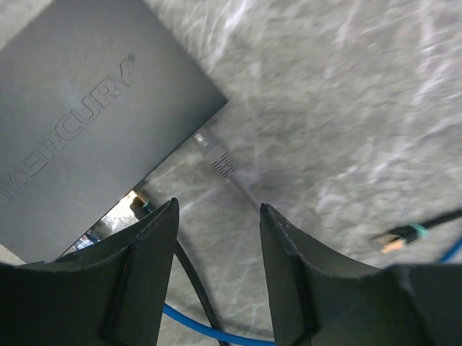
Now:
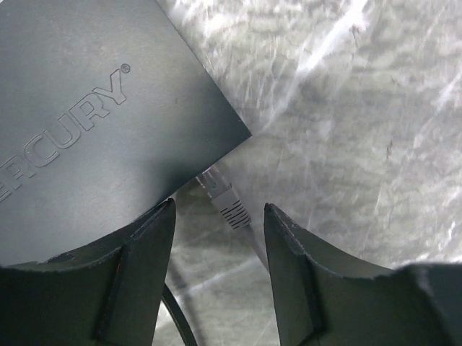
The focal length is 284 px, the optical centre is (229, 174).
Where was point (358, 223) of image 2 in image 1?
[295, 145]
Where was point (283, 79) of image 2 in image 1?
[216, 32]
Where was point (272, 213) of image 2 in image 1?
on the gripper
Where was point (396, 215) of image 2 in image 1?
[324, 136]
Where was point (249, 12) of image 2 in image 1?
out of view
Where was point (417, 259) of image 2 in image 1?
[348, 171]
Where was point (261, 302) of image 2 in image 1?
[228, 225]
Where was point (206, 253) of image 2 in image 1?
[175, 185]
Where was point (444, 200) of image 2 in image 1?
[359, 119]
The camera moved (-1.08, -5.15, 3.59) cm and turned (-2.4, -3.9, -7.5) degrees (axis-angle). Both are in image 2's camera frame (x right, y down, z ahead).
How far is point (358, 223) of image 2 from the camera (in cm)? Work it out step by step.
In image 1: (295, 145)
Lens distortion: small
With the camera's turn undone = (295, 145) rotated by (2.4, 3.9, 7.5) degrees = (320, 143)
Disparity in y = 143 - 223 = -80 px
Pixels from centre = 143 - 174 = -31 px
Depth = (focal length * move down - pixels from centre * move ahead) / disparity = (284 * (-5.15) - (-31) * 3.59) / (-80) = (-1462.6 - (-111.29)) / (-80) = -1351.31 / (-80) = 16.9 cm
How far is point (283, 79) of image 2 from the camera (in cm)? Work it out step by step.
In image 1: (216, 32)
Lens distortion: small
With the camera's turn undone = (216, 32) rotated by (2.4, 3.9, 7.5) degrees = (255, 17)
Disparity in y = 17 - 79 = -62 px
Pixels from centre = 17 - 174 = -157 px
Depth = (focal length * move down - pixels from centre * move ahead) / disparity = (284 * (-5.15) - (-157) * 3.59) / (-62) = (-1462.6 - (-563.63)) / (-62) = -898.97 / (-62) = 14.5 cm
